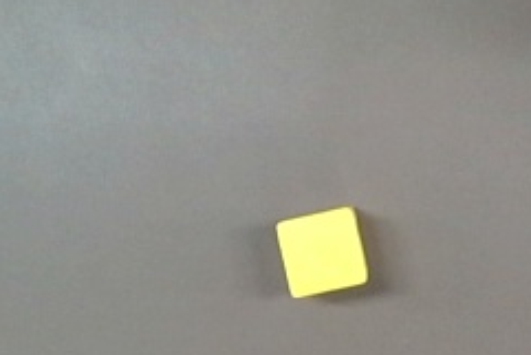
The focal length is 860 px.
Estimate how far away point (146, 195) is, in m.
0.59
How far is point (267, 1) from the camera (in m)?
0.58
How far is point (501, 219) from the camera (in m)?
0.59
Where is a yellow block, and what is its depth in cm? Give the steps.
Position in the image: (322, 245)
Edges: (282, 261), (362, 244)
Size in pixels = √((362 − 282)² + (261 − 244)²) = 82 px
Actual size ≈ 5.2 cm
Depth = focal length × actual size / size in pixels = 860 × 5.2 / 82 = 54.5 cm
